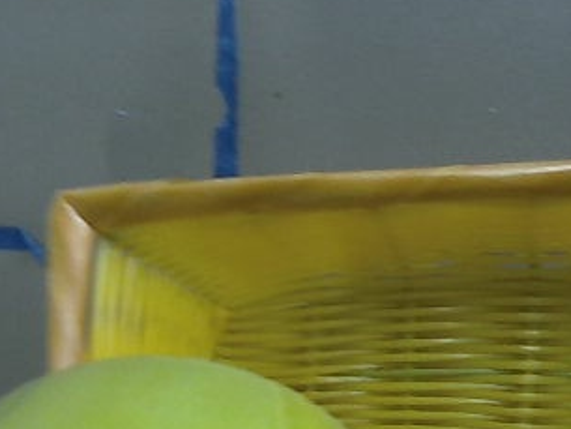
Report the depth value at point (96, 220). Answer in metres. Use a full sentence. Point (96, 220) has a depth from the camera of 0.271m.
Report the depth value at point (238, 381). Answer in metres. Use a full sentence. Point (238, 381) has a depth from the camera of 0.123m.
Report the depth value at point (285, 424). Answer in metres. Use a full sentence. Point (285, 424) has a depth from the camera of 0.117m.
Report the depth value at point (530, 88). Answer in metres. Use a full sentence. Point (530, 88) has a depth from the camera of 0.325m.
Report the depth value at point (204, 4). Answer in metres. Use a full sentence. Point (204, 4) has a depth from the camera of 0.366m.
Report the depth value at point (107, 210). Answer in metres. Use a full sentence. Point (107, 210) has a depth from the camera of 0.268m.
